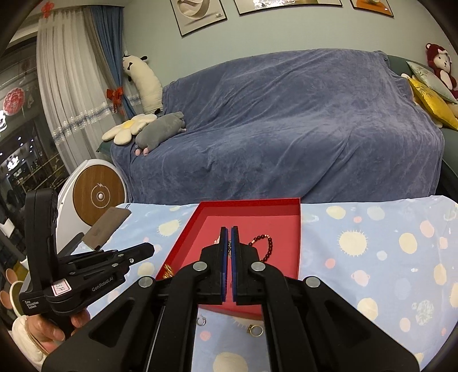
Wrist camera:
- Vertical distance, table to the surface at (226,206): 3.2 cm.
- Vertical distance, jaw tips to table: 19.7 cm.
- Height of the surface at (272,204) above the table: 3.5 cm.
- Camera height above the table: 29.6 cm.
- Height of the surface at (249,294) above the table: 22.0 cm.
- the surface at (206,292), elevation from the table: 22.5 cm.
